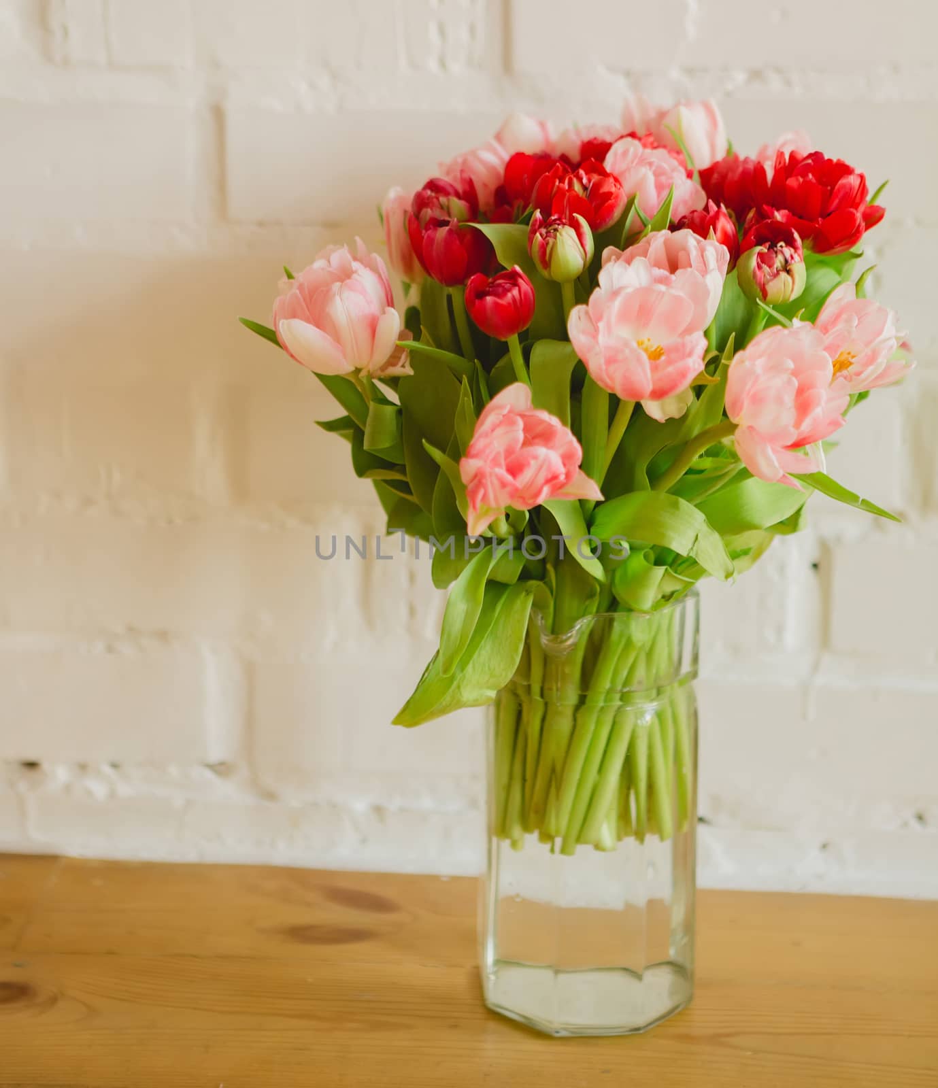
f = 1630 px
Determine whether the spot at x=354, y=516 or the bouquet of tulips seen at x=592, y=404 is closer to the camera.
Should be the bouquet of tulips seen at x=592, y=404.
Determine whether the spot at x=717, y=872 or the red tulip seen at x=821, y=200 is closer to the camera.
Should be the red tulip seen at x=821, y=200.
Determine whether the glass vase seen at x=593, y=827 or the pink tulip seen at x=783, y=400 is closer to the camera.
Should be the pink tulip.
Estimate the camera's range to the spot at x=166, y=727. Give it in cm.
About 102.8 cm from the camera.
depth from camera for the spot at x=36, y=196
Give it in cm.
I'd estimate 96.6 cm.
